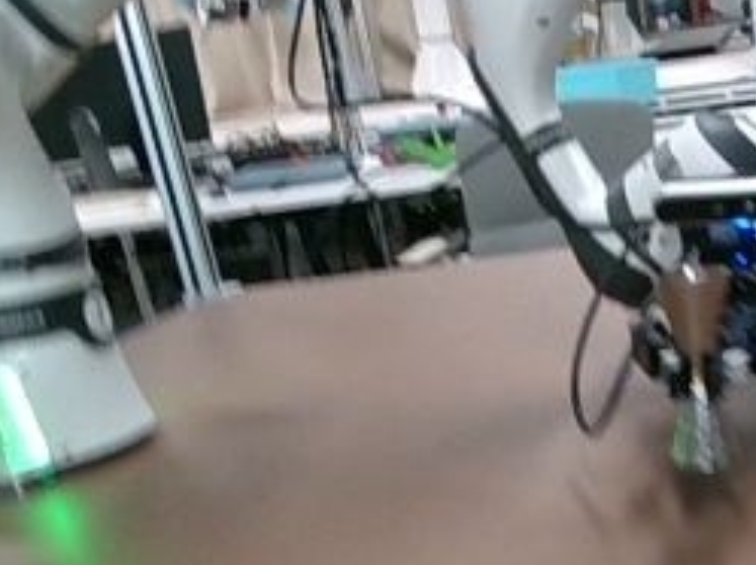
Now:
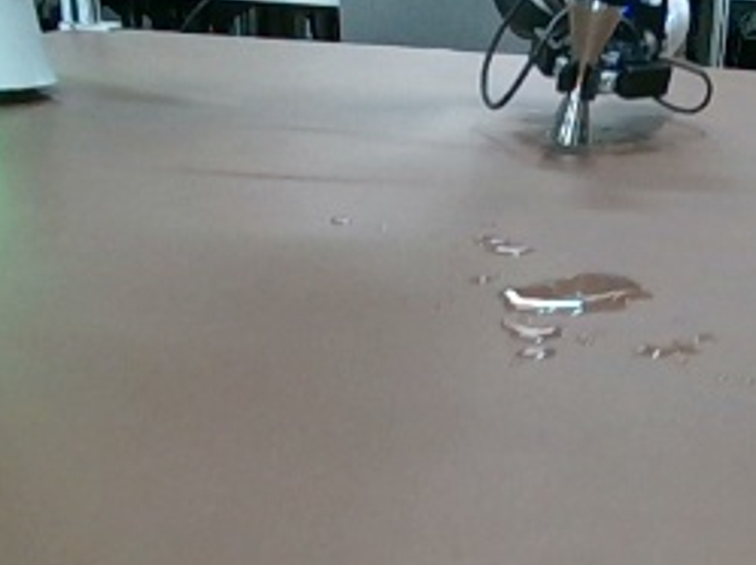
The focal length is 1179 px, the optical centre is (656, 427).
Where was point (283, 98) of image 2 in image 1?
[381, 382]
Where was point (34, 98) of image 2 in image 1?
[138, 447]
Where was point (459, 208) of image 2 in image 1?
out of view
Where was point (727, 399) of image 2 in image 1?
out of view
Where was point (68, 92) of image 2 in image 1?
[171, 422]
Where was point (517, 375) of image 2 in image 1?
out of view
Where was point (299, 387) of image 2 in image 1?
out of view
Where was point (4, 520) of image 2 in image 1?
out of view
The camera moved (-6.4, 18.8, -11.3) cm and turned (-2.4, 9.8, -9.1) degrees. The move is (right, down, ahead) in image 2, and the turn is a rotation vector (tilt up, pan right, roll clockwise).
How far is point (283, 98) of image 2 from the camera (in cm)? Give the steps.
In image 1: (381, 382)
Lens distortion: small
With the camera's turn undone = (381, 382) rotated by (2.4, -9.8, 9.1) degrees = (172, 266)
Disparity in y = 266 − 98 = 168 px
Pixels from centre = 266 − 427 = -161 px
Depth = (focal length × move down − pixels from centre × move ahead) / disparity = (1179 × 18.8 − (-161) × (-11.3)) / 168 = (22165.2 − 1819.3) / 168 = 20345.9 / 168 = 121.1 cm
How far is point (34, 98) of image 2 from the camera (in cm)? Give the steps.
In image 1: (138, 447)
Lens distortion: small
With the camera's turn undone = (138, 447) rotated by (2.4, -9.8, 9.1) degrees = (-117, 290)
Disparity in y = 290 − 98 = 192 px
Pixels from centre = 290 − 427 = -137 px
Depth = (focal length × move down − pixels from centre × move ahead) / disparity = (1179 × 18.8 − (-137) × (-11.3)) / 192 = (22165.2 − 1548.1) / 192 = 20617.1 / 192 = 107.4 cm
